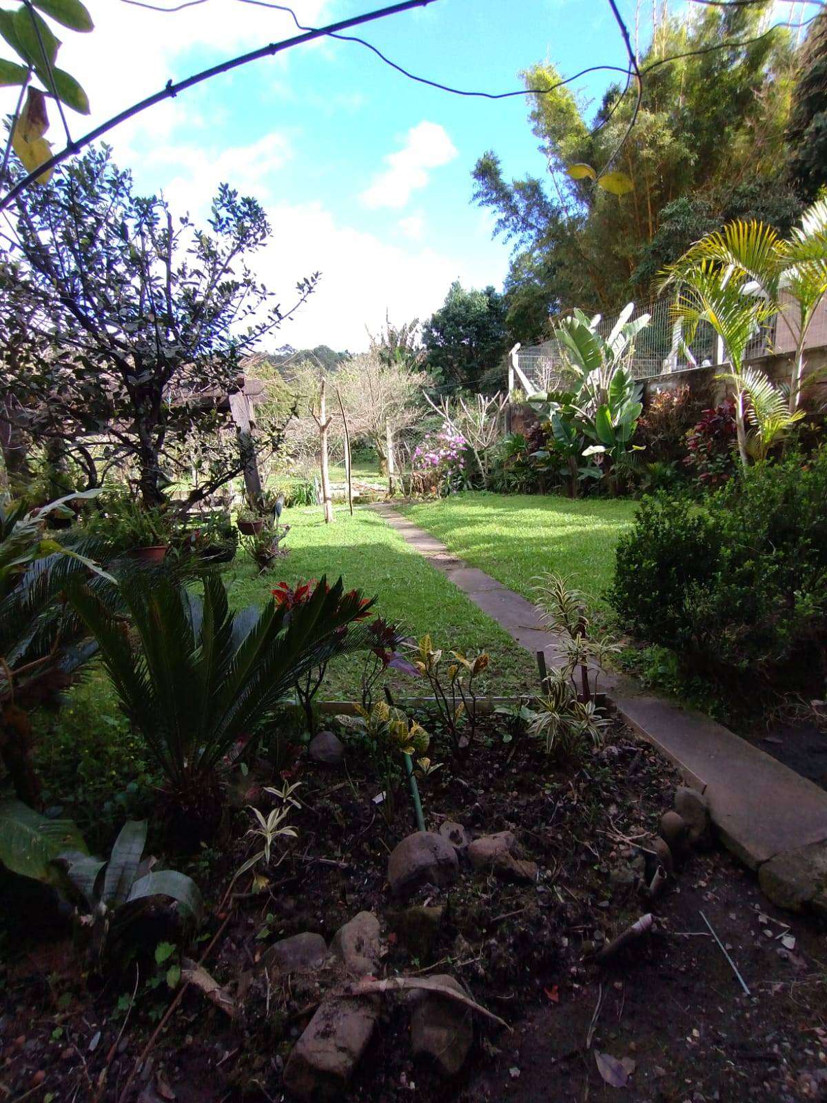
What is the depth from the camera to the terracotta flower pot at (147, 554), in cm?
437.5
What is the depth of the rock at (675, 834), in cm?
184.1
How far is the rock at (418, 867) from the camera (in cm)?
164.7
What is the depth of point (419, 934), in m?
1.473
